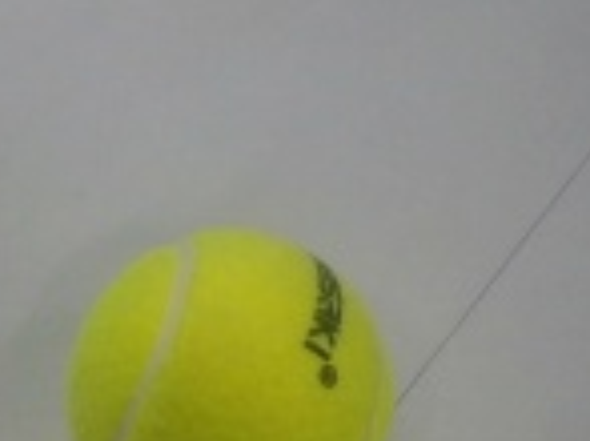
- depth of the ball at [230, 390]: 0.149 m
- point [254, 306] depth: 0.156 m
- far object point [295, 290] vs point [435, 50]: Point [435, 50]
- point [295, 390] camera depth: 0.151 m
- point [523, 130] z-depth: 0.282 m
